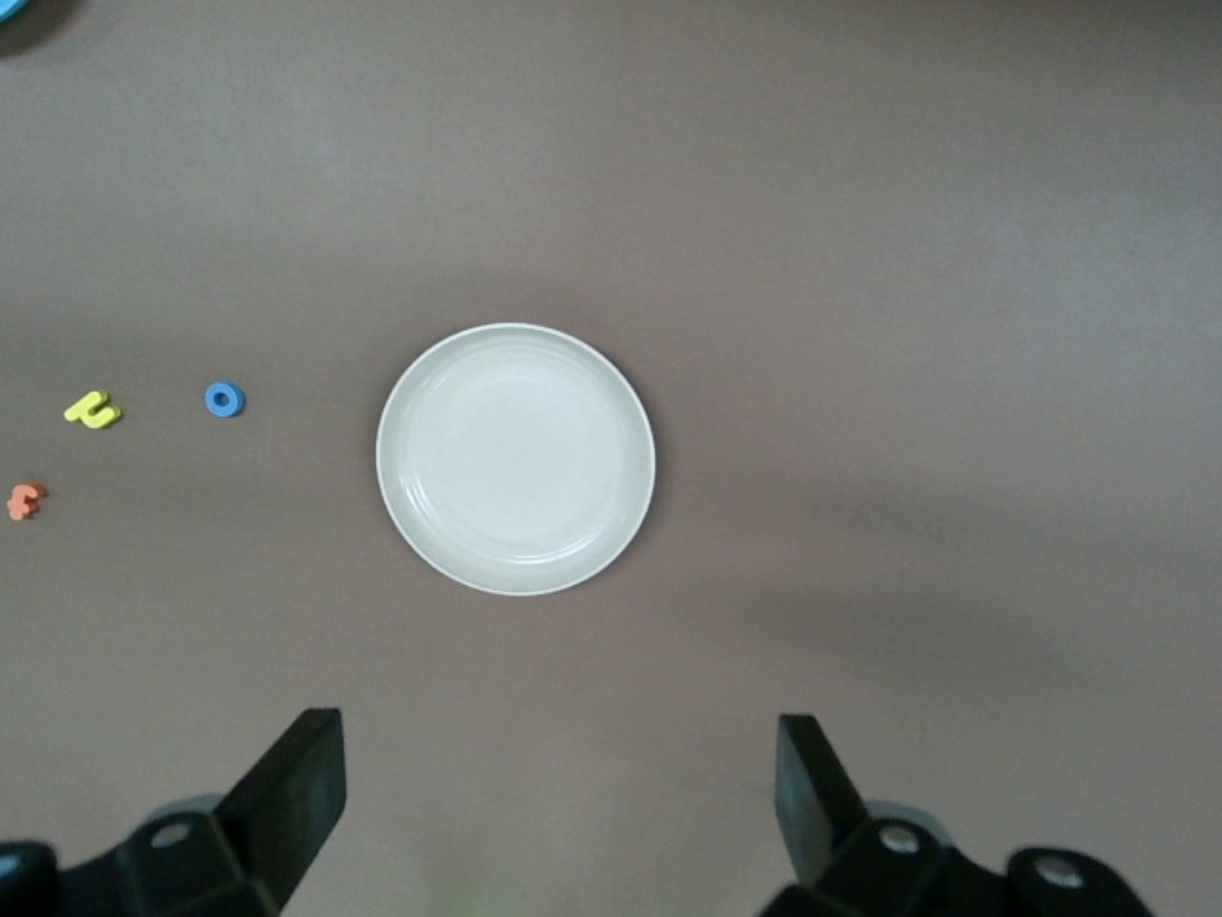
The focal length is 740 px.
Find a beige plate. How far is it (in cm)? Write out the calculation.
Position in the image: (516, 461)
Opposite edges: (416, 360), (615, 559)
Span in the image = sqrt((615 - 416)^2 + (559 - 360)^2) = 281 px
Actual span: about 20.1 cm
Distance = focal length * actual span / span in the image = 740 * 20.1 / 281 = 52.9 cm
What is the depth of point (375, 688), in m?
0.597
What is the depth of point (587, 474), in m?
0.547
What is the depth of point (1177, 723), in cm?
58.7
